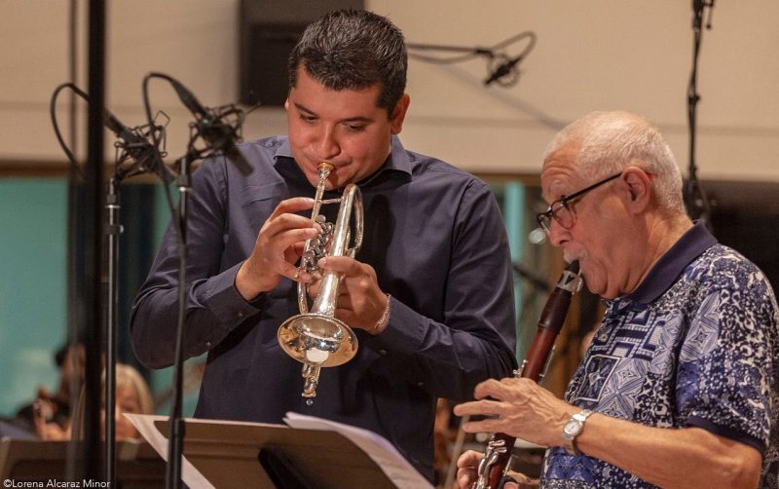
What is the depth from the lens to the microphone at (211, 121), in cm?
332.6
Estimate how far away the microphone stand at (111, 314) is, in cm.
356.6
